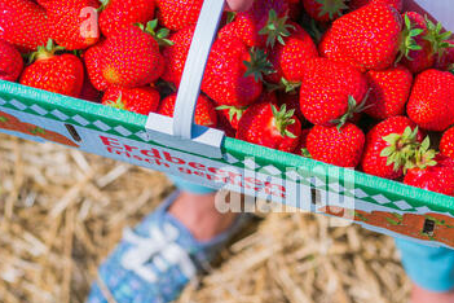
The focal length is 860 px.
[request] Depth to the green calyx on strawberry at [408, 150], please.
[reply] roughly 58.1 centimetres
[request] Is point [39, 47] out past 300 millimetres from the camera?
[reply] yes
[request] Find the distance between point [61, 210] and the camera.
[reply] roughly 85.6 centimetres
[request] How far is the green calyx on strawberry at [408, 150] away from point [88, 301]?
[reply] roughly 37.6 centimetres
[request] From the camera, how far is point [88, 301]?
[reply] roughly 81.2 centimetres
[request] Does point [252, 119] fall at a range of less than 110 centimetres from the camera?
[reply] yes
